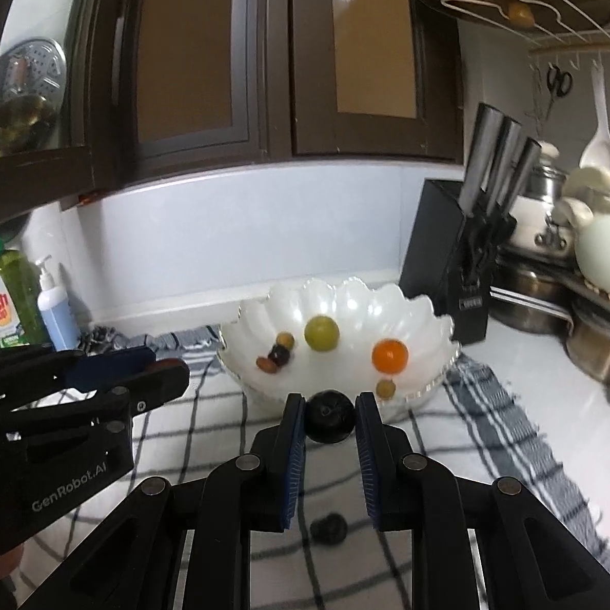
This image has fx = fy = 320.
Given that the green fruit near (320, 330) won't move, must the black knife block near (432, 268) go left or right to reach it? Left
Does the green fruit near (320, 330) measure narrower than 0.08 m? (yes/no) Yes
